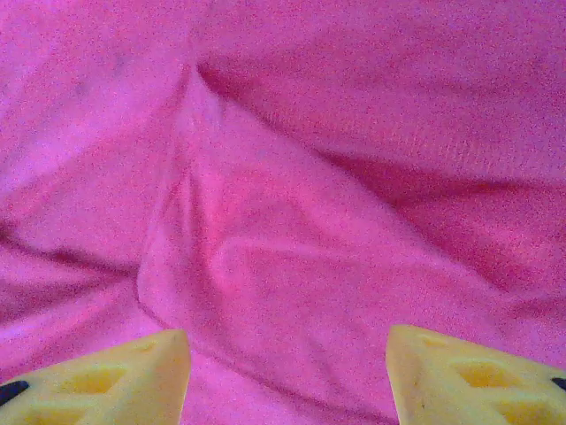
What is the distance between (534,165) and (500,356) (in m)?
0.094

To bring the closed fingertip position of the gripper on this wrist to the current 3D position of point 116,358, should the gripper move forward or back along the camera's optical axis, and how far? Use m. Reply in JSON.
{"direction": "back", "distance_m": 0.019}

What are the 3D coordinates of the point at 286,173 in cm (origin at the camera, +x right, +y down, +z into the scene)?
(0.1, -1.7, 14.8)

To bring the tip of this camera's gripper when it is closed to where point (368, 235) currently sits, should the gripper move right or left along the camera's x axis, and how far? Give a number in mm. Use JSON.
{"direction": "right", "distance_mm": 35}

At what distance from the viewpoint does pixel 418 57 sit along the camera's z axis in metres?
0.130

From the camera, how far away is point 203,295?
0.166 m

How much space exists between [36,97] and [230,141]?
0.310 feet

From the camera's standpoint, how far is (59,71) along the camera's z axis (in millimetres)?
153

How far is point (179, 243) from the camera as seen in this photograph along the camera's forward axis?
0.533 feet

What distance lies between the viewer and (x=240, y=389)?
0.176m

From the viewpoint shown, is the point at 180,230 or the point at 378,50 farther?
the point at 180,230

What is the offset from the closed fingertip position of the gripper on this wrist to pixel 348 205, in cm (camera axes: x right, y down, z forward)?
(2.6, -3.8, 5.4)

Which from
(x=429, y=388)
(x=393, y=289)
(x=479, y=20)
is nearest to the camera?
(x=429, y=388)

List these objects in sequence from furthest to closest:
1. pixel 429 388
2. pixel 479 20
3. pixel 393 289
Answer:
pixel 393 289, pixel 479 20, pixel 429 388

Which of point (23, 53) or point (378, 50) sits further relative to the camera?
point (23, 53)

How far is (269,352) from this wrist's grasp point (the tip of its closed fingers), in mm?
82

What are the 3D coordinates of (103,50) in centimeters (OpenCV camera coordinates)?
(-7.8, -7.0, 14.8)

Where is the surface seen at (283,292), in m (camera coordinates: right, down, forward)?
(0.000, 0.037, 0.160)

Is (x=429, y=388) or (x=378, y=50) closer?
(x=429, y=388)

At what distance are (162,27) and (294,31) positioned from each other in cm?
5.5

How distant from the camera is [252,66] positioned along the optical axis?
140mm

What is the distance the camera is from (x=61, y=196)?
167 mm

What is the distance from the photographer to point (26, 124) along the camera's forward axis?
0.162 metres

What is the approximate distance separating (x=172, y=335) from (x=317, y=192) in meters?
0.085

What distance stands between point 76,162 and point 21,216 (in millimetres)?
44

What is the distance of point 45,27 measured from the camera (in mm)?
149

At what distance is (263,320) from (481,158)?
11.8cm
